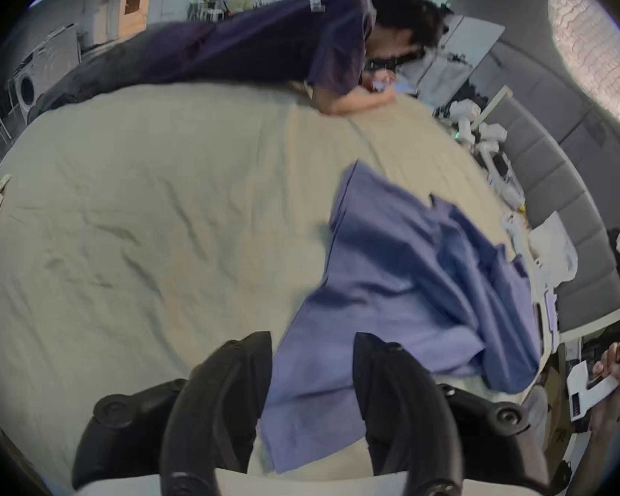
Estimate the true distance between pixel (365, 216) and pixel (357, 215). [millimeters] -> 11
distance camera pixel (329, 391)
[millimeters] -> 155
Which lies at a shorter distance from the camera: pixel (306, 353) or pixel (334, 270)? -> pixel (306, 353)
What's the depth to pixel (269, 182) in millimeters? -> 234
